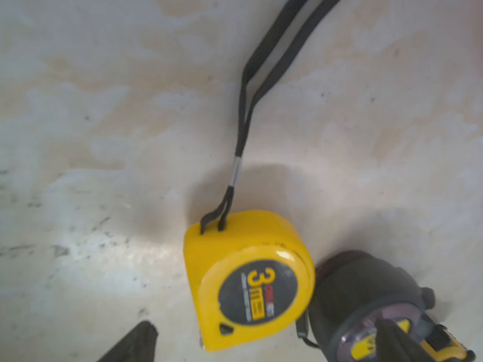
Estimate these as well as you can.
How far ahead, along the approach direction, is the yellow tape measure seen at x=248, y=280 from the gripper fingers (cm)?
Approx. 1.3 cm.
